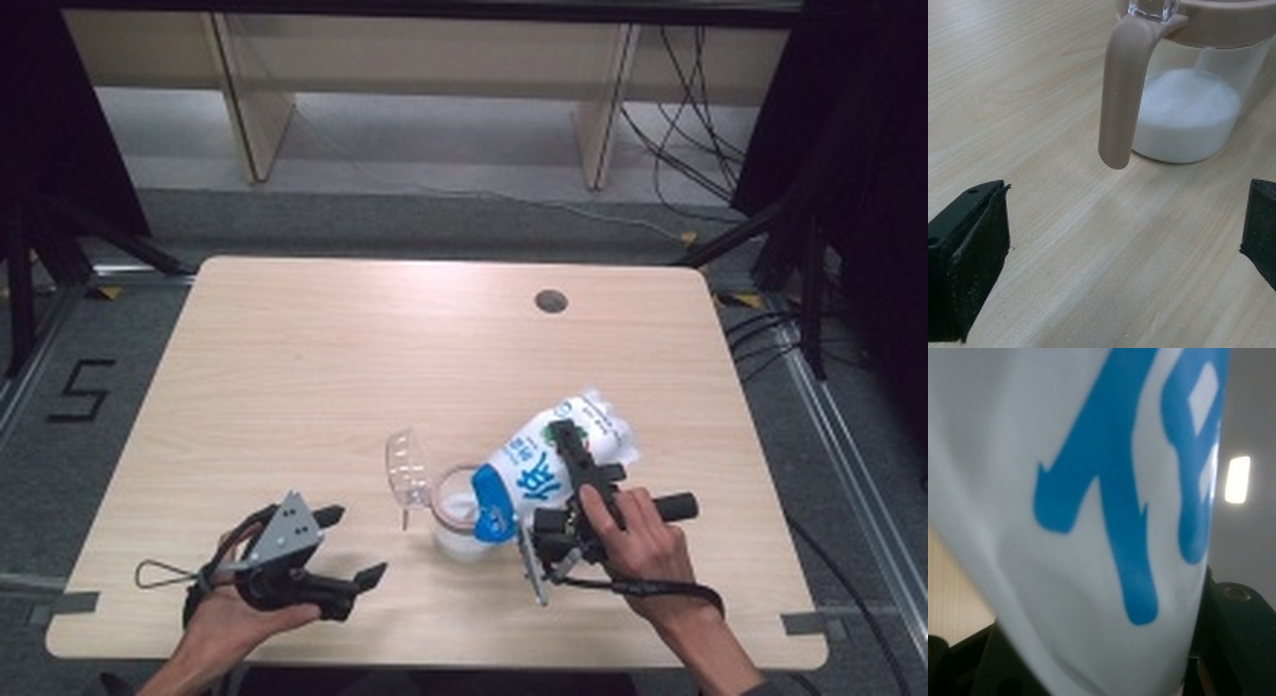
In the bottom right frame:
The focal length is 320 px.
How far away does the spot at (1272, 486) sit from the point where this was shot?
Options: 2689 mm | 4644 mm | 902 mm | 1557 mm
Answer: 1557 mm
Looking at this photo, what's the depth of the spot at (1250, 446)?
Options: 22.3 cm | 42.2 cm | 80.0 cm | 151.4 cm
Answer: 151.4 cm
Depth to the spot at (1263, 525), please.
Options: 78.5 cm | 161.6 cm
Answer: 161.6 cm
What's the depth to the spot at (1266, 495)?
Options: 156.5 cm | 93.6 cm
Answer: 156.5 cm
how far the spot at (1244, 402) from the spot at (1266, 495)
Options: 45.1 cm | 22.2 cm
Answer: 45.1 cm
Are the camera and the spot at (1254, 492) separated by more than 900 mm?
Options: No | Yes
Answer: Yes
